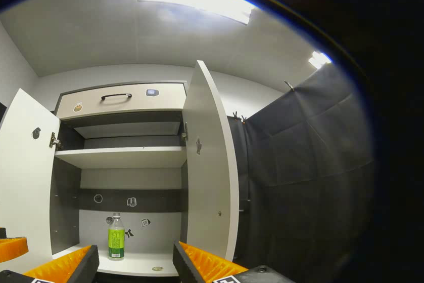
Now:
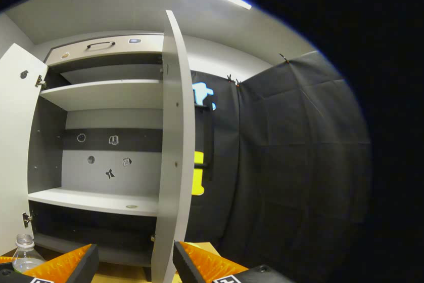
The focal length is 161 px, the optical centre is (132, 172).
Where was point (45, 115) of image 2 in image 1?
[60, 174]
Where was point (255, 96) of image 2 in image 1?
[263, 134]
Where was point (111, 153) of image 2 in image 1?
[130, 214]
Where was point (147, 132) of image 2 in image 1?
[164, 194]
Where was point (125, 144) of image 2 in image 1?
[143, 206]
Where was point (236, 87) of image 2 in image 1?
[242, 125]
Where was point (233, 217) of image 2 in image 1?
[245, 256]
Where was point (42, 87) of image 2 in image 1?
[57, 146]
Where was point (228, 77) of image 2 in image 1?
[234, 114]
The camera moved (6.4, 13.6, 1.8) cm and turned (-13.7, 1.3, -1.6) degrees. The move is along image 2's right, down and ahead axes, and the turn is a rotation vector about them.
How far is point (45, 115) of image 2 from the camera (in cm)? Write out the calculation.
Same point in image 1: (60, 174)
Lens distortion: too large to triangulate
Depth by eye ~ 55.3 cm
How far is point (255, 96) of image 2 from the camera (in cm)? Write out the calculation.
Same point in image 1: (263, 134)
Lens distortion: too large to triangulate
Depth by eye ~ 81.9 cm
